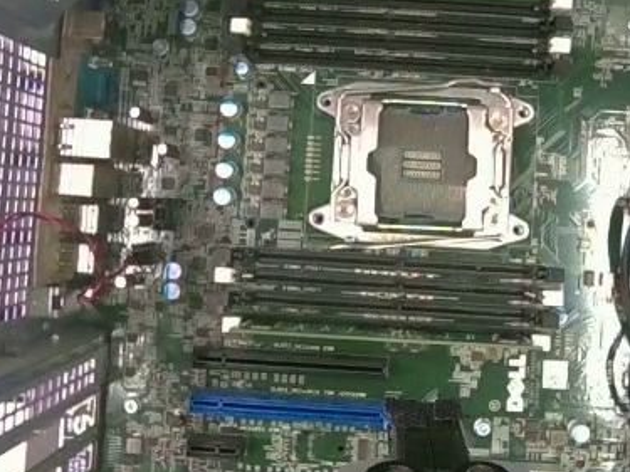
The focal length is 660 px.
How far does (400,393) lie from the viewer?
1.049 ft

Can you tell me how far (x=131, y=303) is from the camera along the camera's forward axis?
1.099ft

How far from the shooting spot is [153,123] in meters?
0.33

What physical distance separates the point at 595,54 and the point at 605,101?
24 millimetres

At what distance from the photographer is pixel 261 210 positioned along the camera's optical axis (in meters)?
0.32

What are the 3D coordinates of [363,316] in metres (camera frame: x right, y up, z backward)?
(0.024, -0.038, -0.319)

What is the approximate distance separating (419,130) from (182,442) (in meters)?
0.19

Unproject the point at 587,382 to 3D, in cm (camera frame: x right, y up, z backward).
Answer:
(13.0, -7.0, -30.8)

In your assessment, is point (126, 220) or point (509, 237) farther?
point (126, 220)

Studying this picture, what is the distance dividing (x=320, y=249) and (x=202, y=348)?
73 mm

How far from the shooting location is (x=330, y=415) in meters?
0.32

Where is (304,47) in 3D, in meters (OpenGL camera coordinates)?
(-0.005, 0.092, -0.319)

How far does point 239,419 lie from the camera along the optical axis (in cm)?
33.0

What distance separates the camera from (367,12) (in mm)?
313

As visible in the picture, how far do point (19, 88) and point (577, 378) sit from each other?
27.8 centimetres

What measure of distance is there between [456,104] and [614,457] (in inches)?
7.25

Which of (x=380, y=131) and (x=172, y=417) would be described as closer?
(x=380, y=131)

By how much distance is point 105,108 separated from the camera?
0.33 m

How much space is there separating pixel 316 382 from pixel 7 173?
16.3 centimetres

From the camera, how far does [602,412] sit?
0.31 m

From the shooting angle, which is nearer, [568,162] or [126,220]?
[568,162]
